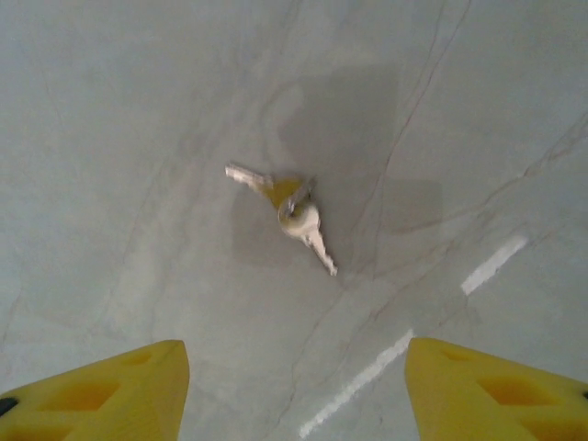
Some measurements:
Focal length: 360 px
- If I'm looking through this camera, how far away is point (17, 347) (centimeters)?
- About 15.7 centimeters.
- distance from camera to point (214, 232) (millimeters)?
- Depth: 127 millimeters.
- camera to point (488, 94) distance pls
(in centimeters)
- Maybe 10.2 centimeters.
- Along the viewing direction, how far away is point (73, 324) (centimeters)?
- About 14.9 centimeters from the camera.
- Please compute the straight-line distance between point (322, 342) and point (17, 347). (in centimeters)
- My estimate is 13.4 centimeters.
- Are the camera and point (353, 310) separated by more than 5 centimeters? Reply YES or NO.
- YES.
